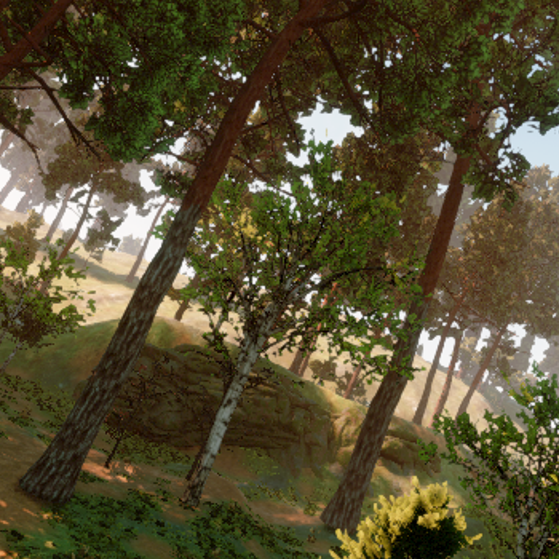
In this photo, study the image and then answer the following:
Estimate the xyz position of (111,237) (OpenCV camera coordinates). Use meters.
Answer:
(-15.79, -3.72, 51.89)

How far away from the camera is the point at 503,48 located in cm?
2669

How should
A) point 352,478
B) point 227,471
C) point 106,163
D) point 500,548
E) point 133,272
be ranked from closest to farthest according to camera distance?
1. point 352,478
2. point 500,548
3. point 227,471
4. point 106,163
5. point 133,272

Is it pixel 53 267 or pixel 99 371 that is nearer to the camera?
pixel 99 371

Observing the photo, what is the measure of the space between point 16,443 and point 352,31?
23.5 meters

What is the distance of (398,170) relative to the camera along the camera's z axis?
35273 millimetres

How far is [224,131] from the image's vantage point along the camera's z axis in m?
19.8

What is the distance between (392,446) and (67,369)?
82.2 ft

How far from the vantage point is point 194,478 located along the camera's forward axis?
849 inches

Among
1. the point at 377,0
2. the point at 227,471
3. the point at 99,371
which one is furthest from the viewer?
the point at 227,471

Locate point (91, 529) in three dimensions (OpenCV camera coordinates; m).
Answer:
(-5.60, 7.65, 15.62)

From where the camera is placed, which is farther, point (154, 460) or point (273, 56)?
point (154, 460)

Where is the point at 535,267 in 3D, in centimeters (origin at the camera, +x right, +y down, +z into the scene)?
(3320, -137, 6279)

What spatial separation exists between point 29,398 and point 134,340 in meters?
14.5

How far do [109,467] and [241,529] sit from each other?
6783mm

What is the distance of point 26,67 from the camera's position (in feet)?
52.1

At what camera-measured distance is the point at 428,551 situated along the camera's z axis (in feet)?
19.4

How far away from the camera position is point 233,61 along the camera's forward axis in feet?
79.7

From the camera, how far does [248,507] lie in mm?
25995

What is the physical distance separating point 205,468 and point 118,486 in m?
3.39

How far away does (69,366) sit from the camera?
37.3 m

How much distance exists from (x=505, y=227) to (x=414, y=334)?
33.5 metres
